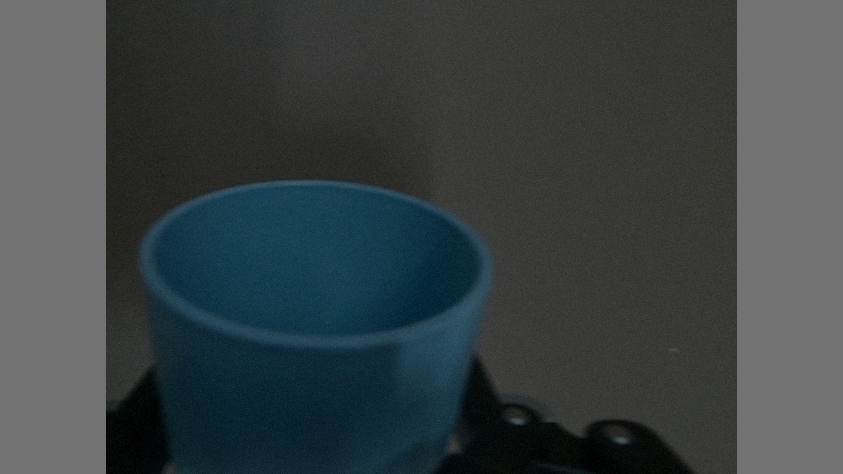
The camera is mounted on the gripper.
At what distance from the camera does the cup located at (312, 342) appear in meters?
0.087
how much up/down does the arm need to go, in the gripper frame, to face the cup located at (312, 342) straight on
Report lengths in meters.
up 0.039
